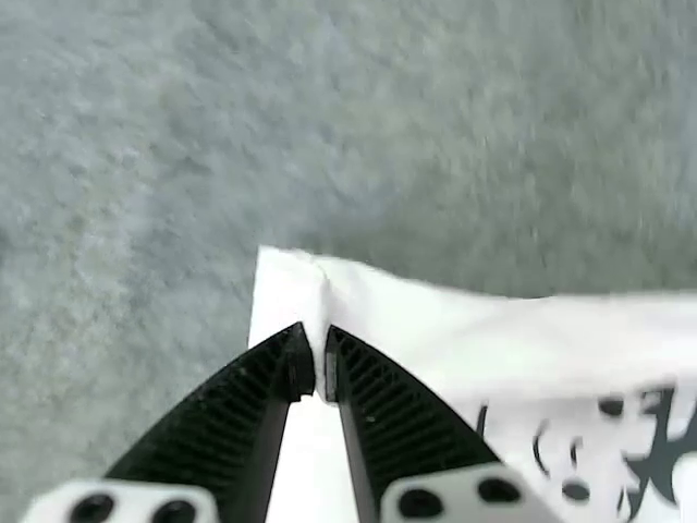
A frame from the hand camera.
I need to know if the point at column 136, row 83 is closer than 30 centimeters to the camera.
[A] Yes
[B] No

A

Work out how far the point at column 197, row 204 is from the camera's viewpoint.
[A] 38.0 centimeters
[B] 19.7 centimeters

B

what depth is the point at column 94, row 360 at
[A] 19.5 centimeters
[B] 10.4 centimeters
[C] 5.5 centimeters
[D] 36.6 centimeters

A

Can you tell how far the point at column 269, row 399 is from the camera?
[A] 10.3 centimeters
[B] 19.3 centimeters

A

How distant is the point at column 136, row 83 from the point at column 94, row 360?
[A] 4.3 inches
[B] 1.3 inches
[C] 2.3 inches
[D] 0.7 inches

A

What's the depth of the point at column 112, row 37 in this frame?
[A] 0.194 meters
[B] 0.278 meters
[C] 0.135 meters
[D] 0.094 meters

A

